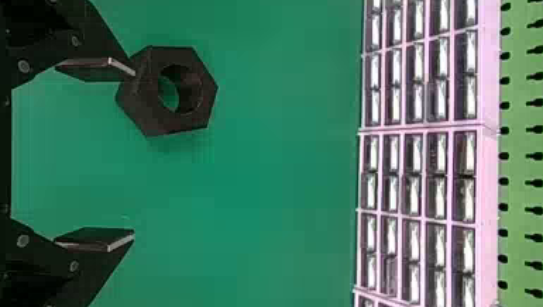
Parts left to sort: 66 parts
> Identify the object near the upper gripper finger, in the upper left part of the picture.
A large dark hexagonal nut
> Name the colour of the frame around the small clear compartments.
Light pink or lilac
> Depth check: which is nearer the camera, point (202, 168) or the nut at (147, 102)?
Going with the nut at (147, 102).
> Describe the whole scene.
A dark two-fingered gripper reaches in from the left over a green surface, with a hexagonal nut by its upper finger. On the right stand pale pink frames holding rows of small clear-fronted compartments, next to a light green strip with dark holes or slots.
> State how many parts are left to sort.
66 parts
> Distance to point (250, 114) exceeds distance to point (161, 78) by how much (cm)?
Something like 9.3 cm.
> What's the depth to point (374, 266) (cm)?
Looks like 60.6 cm.
> More than 40 cm between the camera and point (395, 172)?
Yep
